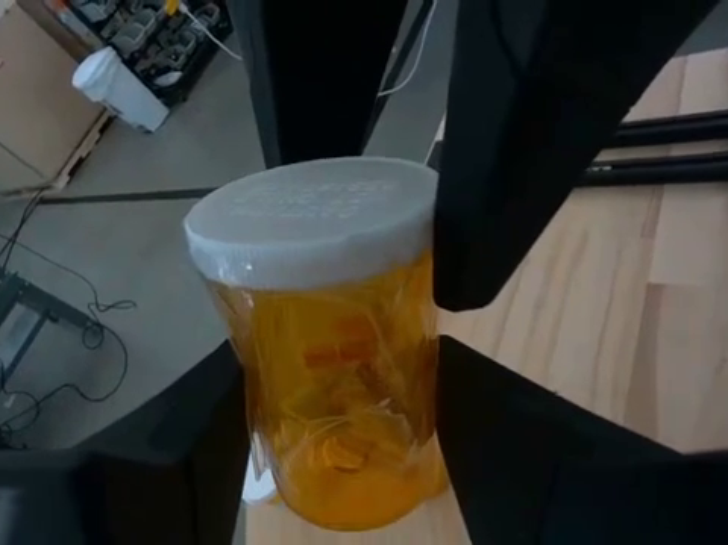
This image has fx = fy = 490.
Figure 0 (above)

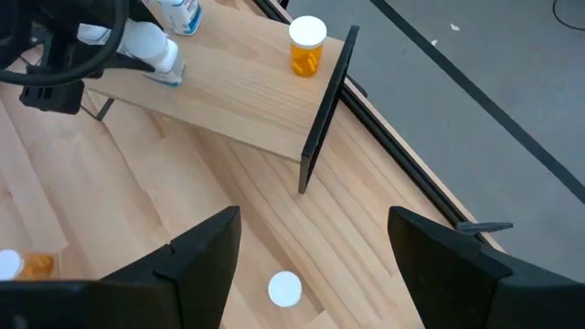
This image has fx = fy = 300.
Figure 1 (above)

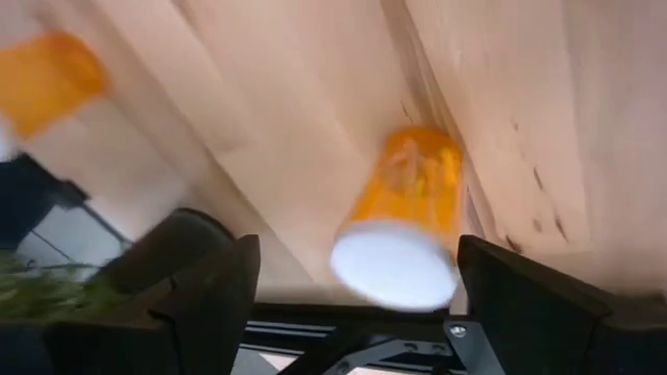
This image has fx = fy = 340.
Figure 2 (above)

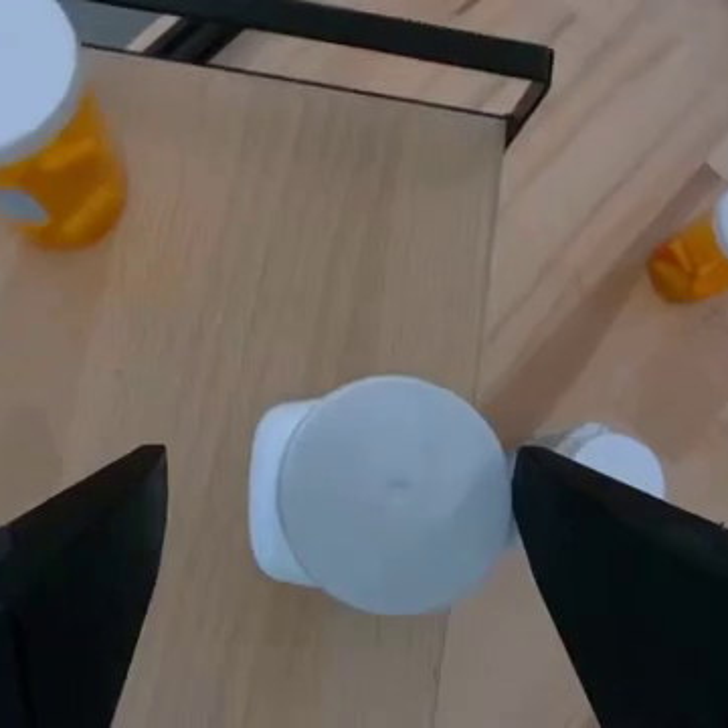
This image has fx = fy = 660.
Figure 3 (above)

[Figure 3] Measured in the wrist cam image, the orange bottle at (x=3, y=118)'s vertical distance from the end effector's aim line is 2.3 inches up.
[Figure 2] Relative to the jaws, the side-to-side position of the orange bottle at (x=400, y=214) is 0.4 inches to the right.
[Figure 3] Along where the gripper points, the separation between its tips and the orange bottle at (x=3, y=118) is 2.0 inches.
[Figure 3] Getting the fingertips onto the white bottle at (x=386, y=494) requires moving 0.2 inches to the right, 0.0 inches down and 0.1 inches back.
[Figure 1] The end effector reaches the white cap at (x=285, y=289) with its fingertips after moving 0.7 inches to the left, 9.3 inches down and 8.5 inches forward.
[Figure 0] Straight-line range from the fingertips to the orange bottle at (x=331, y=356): 1.3 inches.
